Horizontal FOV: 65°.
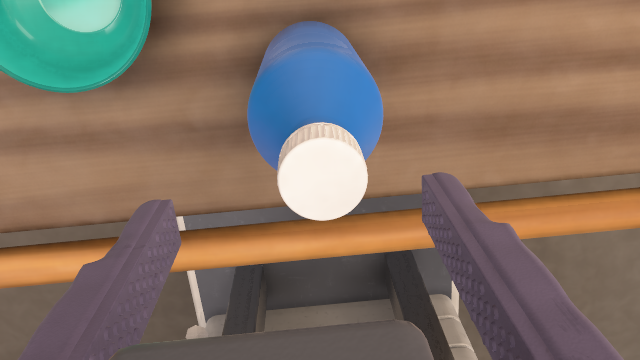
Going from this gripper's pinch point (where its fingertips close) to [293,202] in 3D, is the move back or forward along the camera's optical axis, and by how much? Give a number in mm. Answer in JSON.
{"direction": "forward", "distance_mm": 23}

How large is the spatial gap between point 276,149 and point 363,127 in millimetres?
41

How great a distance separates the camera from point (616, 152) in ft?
1.404

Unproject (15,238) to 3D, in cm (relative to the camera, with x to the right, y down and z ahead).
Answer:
(-73.1, 14.1, 121.7)

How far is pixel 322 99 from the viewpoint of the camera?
0.222 metres

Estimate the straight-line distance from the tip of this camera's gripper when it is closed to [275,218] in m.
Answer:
0.814

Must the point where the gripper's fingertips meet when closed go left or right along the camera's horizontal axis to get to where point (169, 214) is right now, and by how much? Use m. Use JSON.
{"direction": "left", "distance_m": 0.041}

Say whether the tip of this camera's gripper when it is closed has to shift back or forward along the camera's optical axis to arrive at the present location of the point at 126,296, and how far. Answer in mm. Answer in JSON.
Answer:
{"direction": "back", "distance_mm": 49}

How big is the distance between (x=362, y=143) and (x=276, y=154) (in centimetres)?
4.0

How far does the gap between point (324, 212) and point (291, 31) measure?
179mm

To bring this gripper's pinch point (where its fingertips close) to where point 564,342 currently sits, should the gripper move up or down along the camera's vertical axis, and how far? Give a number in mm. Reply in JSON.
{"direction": "down", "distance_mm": 19}

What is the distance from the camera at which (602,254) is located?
1.301m

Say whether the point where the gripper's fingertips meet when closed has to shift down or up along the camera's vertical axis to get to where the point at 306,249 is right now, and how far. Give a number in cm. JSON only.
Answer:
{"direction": "down", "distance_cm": 5.0}

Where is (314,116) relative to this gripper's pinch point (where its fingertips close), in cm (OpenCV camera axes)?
(0.4, -3.7, 4.5)

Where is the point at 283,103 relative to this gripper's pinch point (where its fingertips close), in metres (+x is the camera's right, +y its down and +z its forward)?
(-0.010, -0.044, 0.060)

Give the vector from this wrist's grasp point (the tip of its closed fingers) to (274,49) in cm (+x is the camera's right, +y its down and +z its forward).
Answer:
(-2.0, -8.7, 13.0)

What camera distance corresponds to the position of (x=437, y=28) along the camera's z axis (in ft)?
1.254

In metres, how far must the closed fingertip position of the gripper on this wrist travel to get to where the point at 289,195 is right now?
0.022

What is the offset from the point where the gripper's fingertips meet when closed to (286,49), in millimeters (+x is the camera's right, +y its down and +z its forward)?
(-11, -79, 99)

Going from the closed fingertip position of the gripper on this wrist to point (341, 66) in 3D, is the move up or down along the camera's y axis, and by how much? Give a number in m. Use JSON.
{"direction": "up", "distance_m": 0.064}
